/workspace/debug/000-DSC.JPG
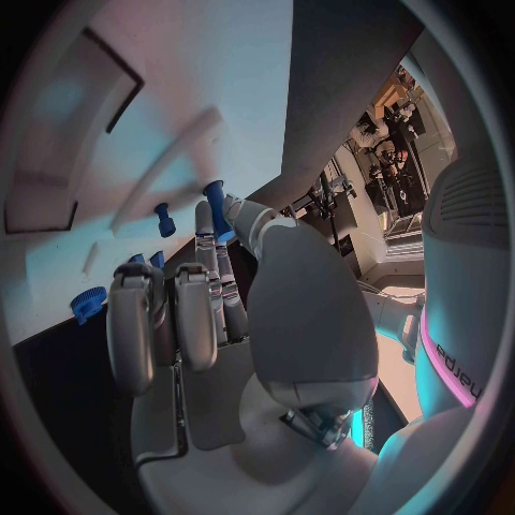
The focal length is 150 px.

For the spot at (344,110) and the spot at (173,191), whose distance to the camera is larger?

The spot at (344,110)

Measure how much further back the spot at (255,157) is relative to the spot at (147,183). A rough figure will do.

60 millimeters

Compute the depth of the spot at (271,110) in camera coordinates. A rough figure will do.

83 millimeters

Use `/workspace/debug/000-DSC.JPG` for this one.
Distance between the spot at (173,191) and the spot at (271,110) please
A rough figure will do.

86 millimeters

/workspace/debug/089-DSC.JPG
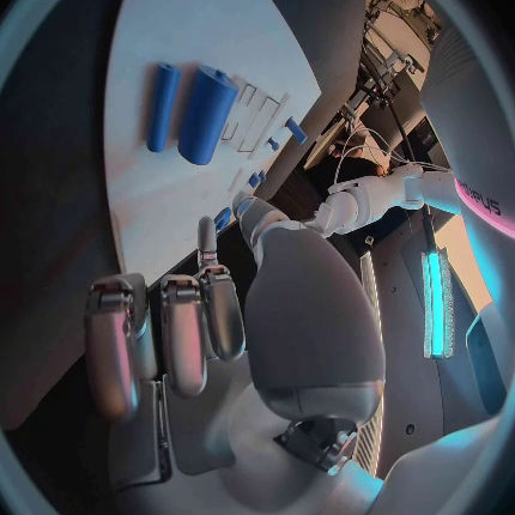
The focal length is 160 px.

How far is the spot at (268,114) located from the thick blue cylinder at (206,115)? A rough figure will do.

103 millimeters

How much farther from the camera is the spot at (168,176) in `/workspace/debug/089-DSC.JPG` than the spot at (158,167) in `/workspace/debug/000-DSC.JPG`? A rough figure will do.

70 millimeters

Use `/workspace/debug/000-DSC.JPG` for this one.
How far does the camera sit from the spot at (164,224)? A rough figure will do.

97 millimeters

